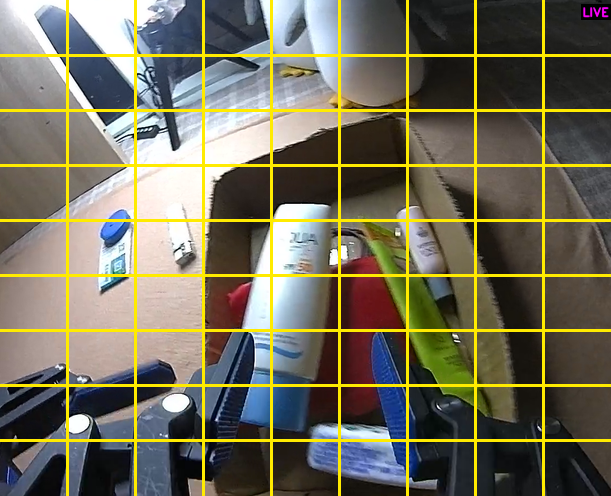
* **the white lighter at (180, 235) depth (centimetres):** 36
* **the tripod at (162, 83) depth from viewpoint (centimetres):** 43
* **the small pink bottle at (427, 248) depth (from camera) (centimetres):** 23
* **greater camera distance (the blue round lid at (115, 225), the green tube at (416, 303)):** blue round lid
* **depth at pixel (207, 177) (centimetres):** 41
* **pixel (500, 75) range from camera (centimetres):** 32
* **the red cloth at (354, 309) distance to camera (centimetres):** 21
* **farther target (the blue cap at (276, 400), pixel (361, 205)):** pixel (361, 205)
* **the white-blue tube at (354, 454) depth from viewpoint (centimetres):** 15
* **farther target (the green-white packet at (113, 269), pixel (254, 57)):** pixel (254, 57)
